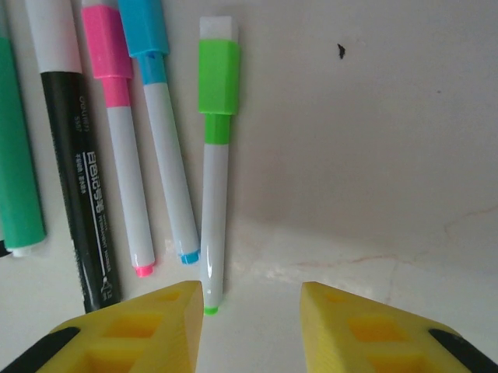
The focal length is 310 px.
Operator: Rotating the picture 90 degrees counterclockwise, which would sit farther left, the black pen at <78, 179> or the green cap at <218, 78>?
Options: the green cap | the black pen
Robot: the green cap
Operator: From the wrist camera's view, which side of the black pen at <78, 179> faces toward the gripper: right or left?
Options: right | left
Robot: right
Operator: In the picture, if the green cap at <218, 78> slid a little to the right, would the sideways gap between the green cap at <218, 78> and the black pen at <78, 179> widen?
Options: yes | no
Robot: yes
